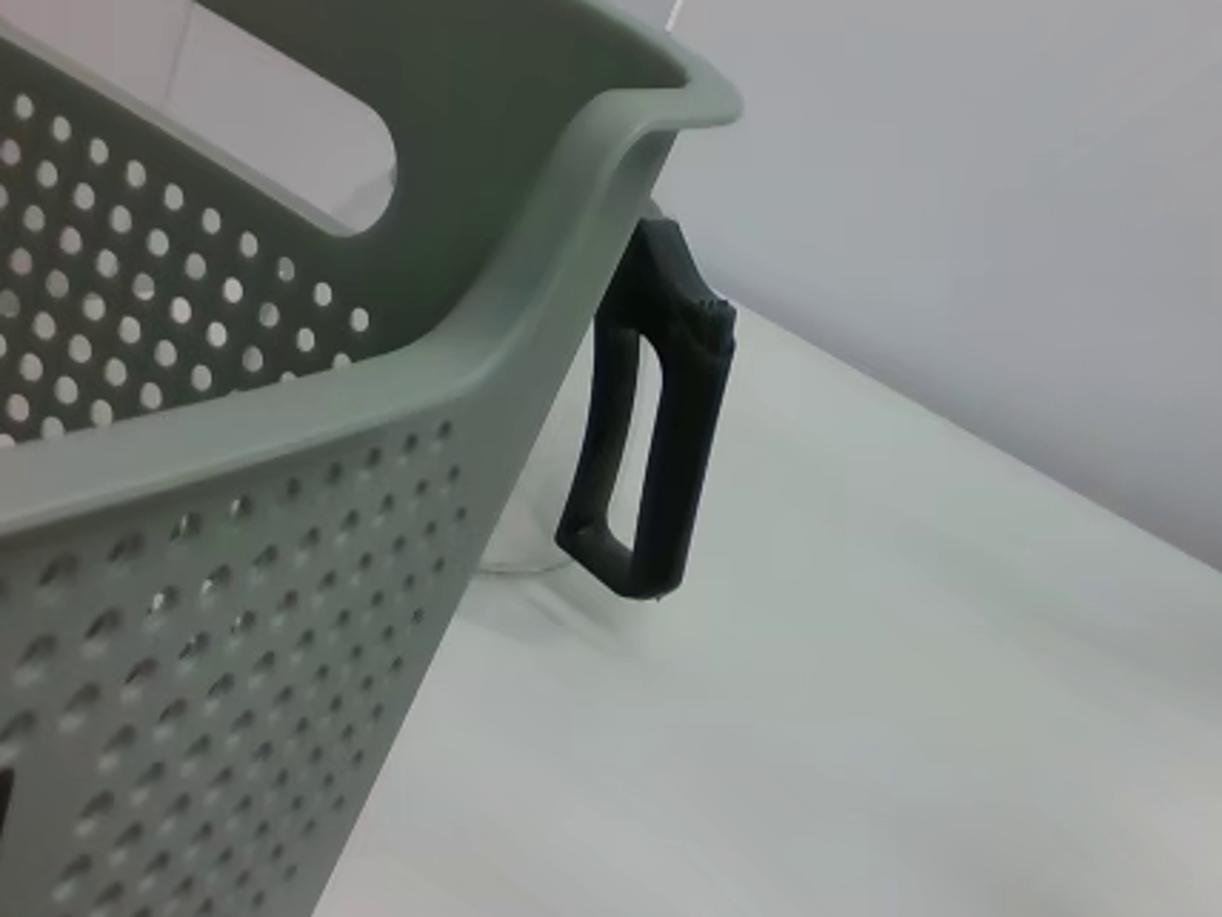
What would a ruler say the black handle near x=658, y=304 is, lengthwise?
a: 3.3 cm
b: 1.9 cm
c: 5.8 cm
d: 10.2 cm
d: 10.2 cm
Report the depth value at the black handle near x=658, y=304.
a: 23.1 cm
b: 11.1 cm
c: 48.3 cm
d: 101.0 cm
c: 48.3 cm
